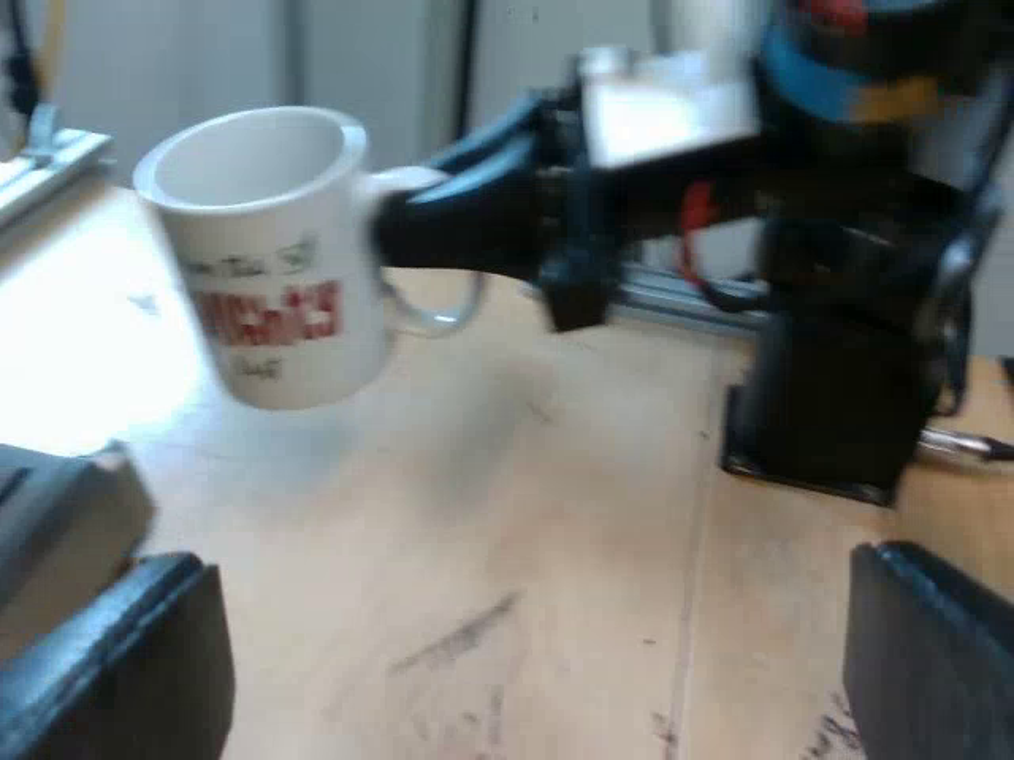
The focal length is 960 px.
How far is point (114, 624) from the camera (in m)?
0.10
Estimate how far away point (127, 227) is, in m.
0.66
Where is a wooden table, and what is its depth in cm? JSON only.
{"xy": [523, 540], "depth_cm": 46.2}
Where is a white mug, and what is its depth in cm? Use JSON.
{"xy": [278, 262], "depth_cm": 34.2}
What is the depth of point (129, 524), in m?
0.41
